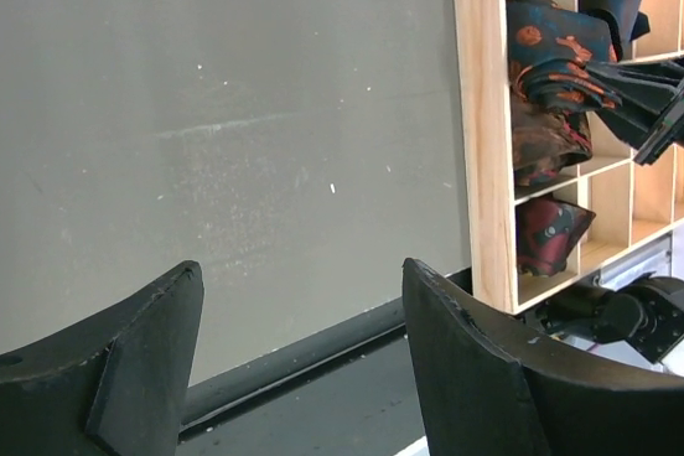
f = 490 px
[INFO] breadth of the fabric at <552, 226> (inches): 2.5
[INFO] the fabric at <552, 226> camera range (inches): 17.3
